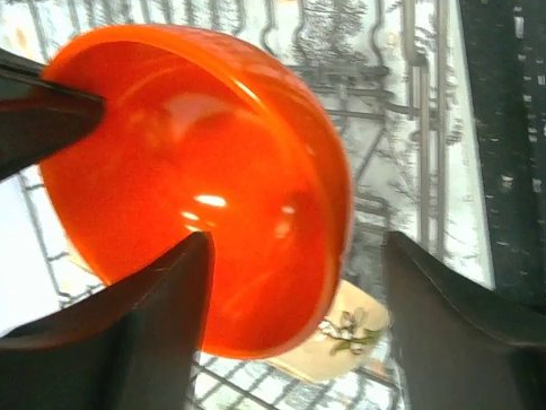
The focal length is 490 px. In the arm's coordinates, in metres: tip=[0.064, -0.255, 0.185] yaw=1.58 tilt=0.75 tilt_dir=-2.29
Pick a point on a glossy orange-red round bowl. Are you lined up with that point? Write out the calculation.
Glossy orange-red round bowl: at (211, 155)
Going straight down, the gripper lands at: (311, 225)
Gap right in the image: about -0.048 m
Gap up in the image: about 0.011 m
Image right, in the arm's axes = (cos(yaw), sin(yaw)) = (cos(1.58), sin(1.58)) = (-0.009, 1.000)
Image up, in the arm's axes = (-sin(yaw), cos(yaw)) = (-1.000, -0.009)
Move = gap right * image right + gap up * image up = -0.048 * (-0.009, 1.000) + 0.011 * (-1.000, -0.009) = (-0.011, -0.048) m
New position = tip + move = (0.064, -0.255) + (-0.011, -0.048) = (0.053, -0.303) m
Length of the move = sqrt((-0.011)^2 + (-0.048)^2) = 0.049 m
Lined up (within 0.02 m)? 0.049 >= 0.02, so no
